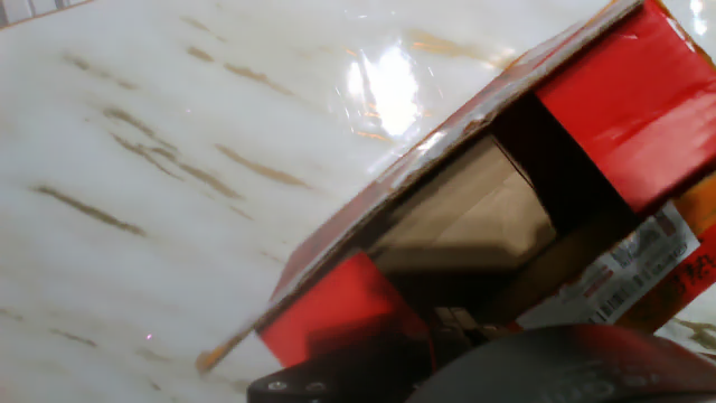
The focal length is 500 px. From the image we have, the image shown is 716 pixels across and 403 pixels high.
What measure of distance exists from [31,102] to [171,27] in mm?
119

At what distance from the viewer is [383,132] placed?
368 millimetres

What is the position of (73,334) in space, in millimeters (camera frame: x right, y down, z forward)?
(-221, 99, 384)

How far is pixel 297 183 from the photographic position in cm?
37.2

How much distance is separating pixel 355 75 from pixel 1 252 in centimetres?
29.7

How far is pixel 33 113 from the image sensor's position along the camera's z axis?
0.375 metres

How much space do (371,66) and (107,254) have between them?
0.788 ft

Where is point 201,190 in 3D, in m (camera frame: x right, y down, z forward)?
(-0.121, -0.009, 0.374)

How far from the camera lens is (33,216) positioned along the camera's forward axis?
37.9cm

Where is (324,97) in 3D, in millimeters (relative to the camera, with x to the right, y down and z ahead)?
(-29, -77, 367)

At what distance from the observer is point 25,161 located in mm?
377

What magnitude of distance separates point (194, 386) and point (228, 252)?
10.6 centimetres

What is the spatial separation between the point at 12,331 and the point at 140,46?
237 millimetres

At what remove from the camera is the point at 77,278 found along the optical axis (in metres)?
0.381

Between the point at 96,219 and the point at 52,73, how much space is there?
11.2 cm

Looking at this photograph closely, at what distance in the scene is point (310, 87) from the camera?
0.367 meters

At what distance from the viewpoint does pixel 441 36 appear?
362mm

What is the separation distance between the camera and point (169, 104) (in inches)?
14.61
